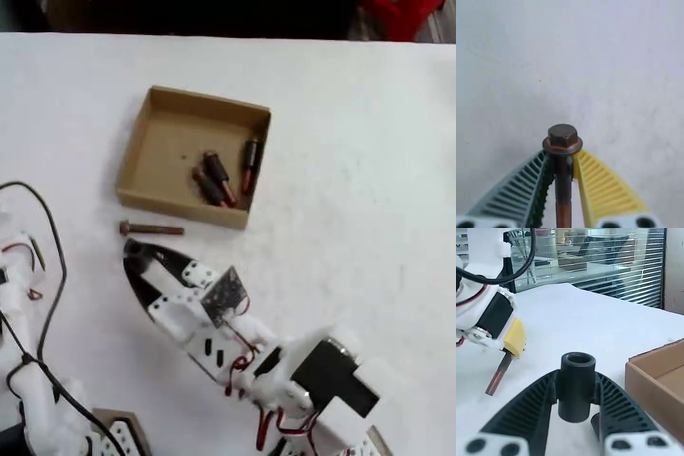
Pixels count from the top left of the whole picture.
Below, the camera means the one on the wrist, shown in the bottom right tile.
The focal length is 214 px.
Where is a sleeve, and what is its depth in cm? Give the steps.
Location: (577, 385)
Endpoints: (571, 422), (578, 352)
Span in pixels = √((578 − 571)² + (422 − 352)²) = 70 px
Physical span ≈ 4.1 cm
Depth = focal length × physical span / span in pixels = 214 × 4.1 / 70 = 12.5 cm
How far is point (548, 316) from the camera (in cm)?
42.1
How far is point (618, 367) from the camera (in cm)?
27.0
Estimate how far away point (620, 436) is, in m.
0.078
